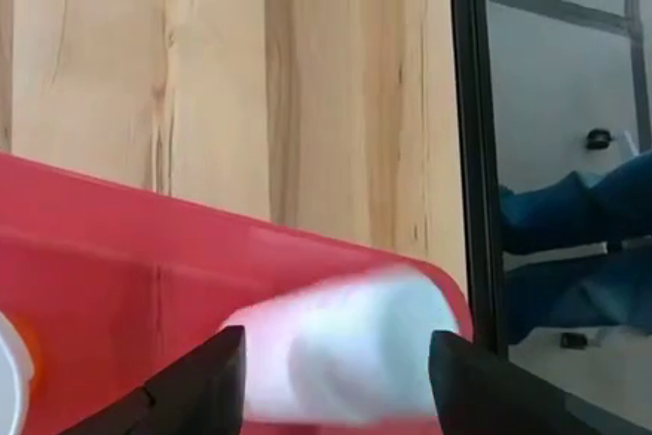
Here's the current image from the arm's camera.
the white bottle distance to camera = 0.116 m
